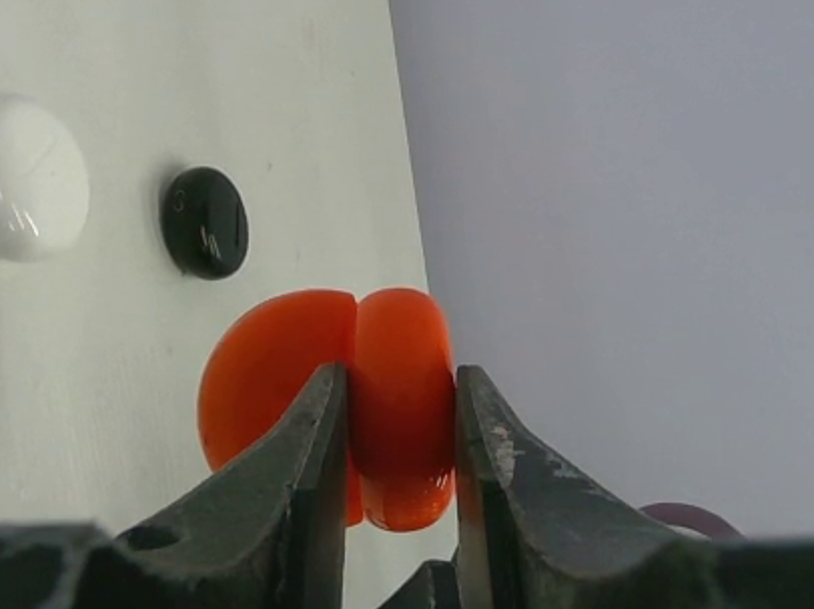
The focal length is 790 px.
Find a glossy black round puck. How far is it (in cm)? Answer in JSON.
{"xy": [203, 209], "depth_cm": 32.4}
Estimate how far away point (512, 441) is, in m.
0.10
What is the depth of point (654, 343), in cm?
84.6
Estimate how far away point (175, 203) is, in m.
0.32
